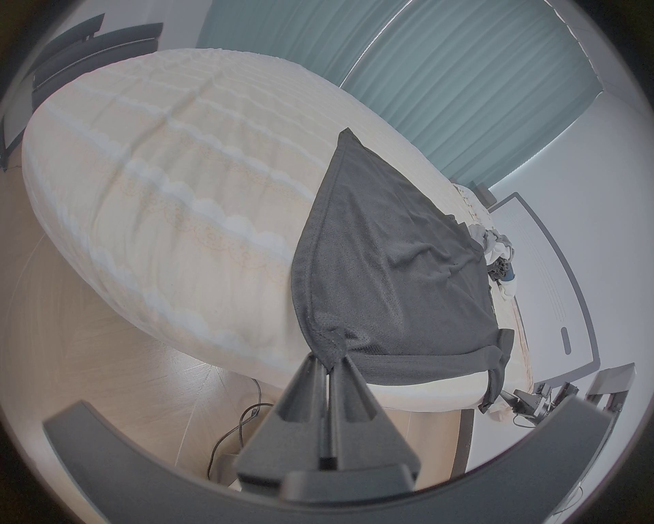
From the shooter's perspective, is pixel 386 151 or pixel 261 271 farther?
pixel 386 151

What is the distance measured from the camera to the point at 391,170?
0.32 m

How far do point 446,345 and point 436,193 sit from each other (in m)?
0.57

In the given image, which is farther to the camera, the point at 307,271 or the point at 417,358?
the point at 417,358

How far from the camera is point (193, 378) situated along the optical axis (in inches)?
12.97

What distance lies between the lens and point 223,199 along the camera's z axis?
124 millimetres

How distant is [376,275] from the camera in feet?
0.56

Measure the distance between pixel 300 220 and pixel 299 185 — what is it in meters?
0.05

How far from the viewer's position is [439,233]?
32.3 cm

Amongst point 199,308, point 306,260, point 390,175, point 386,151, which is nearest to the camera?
point 199,308

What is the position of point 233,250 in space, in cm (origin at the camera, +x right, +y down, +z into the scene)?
(-6.5, -0.8, 11.3)

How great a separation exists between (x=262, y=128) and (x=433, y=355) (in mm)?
361

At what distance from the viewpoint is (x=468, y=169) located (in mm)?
1282

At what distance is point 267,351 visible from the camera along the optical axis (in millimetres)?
107

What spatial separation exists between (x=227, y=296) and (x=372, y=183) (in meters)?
0.24

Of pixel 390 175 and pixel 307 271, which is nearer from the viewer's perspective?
pixel 307 271

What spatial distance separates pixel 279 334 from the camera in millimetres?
111

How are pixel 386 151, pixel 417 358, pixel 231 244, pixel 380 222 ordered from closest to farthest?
pixel 231 244, pixel 417 358, pixel 380 222, pixel 386 151

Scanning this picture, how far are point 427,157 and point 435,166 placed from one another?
4.93 inches

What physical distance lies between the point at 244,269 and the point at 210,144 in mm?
143

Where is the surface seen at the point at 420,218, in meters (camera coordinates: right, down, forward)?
(0.167, -0.077, 0.287)

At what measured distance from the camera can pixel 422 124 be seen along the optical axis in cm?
111.5

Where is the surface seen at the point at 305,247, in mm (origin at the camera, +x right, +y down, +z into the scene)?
(-17, -12, 141)
